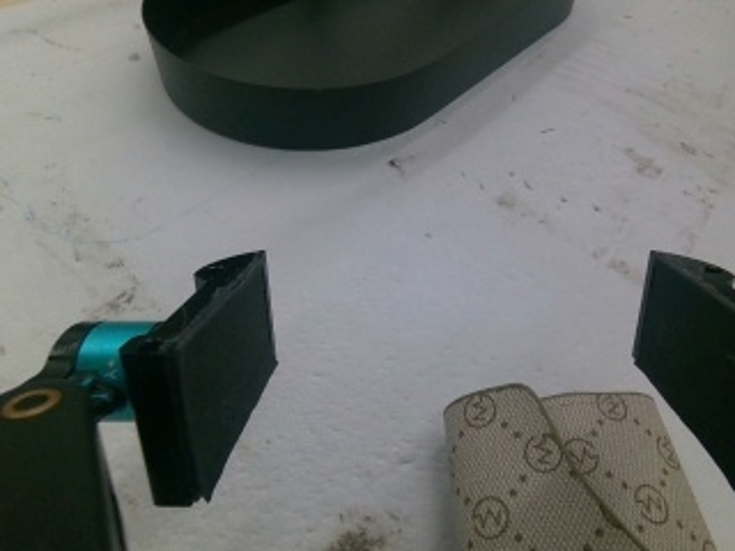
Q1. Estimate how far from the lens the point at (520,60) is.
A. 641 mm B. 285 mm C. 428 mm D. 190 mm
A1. B

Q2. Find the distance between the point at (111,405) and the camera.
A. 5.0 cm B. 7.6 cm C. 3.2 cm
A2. B

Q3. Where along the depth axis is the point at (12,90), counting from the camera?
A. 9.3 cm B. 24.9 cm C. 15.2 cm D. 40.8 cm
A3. B

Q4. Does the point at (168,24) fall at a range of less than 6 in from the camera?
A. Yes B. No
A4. B

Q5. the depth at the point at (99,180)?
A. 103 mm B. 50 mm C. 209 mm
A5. C

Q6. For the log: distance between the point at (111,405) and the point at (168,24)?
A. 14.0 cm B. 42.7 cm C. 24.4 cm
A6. C

